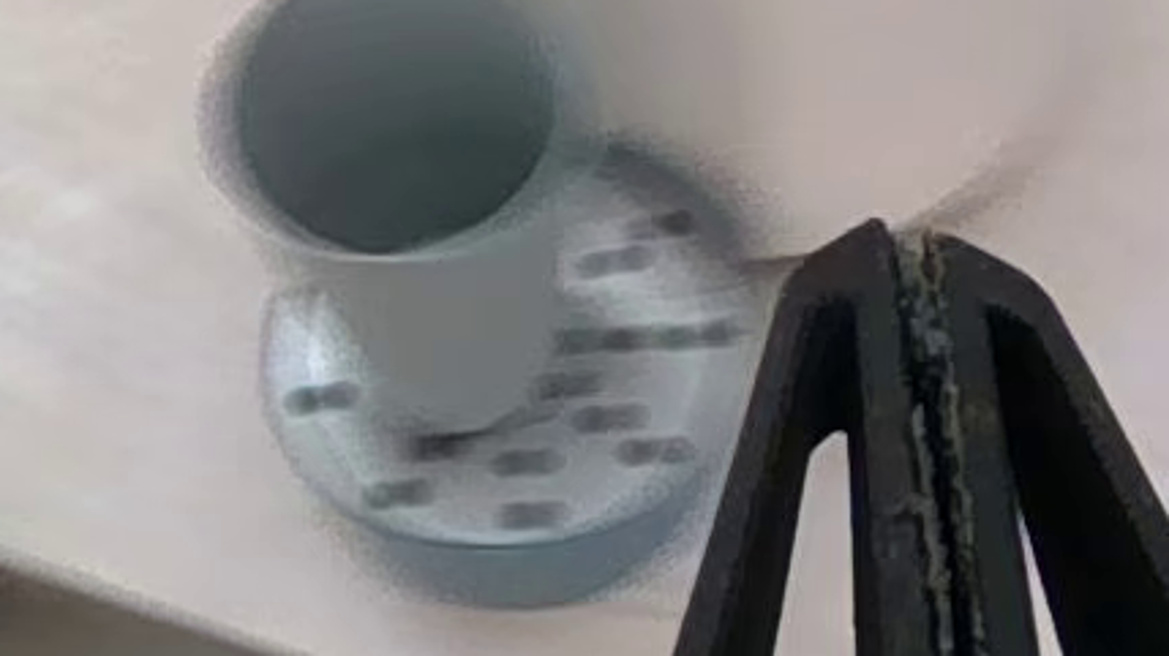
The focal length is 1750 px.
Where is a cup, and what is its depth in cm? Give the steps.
Pixel: (393, 85)
Edge pixels: (285, 273), (578, 88)
Size in the image = sqrt((578 - 285)**2 + (273 - 88)**2) = 347 px
Actual size ~ 7.0 cm
Distance from the camera = focal length * actual size / size in the image = 1750 * 7.0 / 347 = 35.3 cm
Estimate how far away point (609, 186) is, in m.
0.462
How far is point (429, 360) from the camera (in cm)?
39.5
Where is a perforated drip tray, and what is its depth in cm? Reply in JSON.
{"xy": [513, 515], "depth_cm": 43.2}
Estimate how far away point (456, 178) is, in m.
0.402
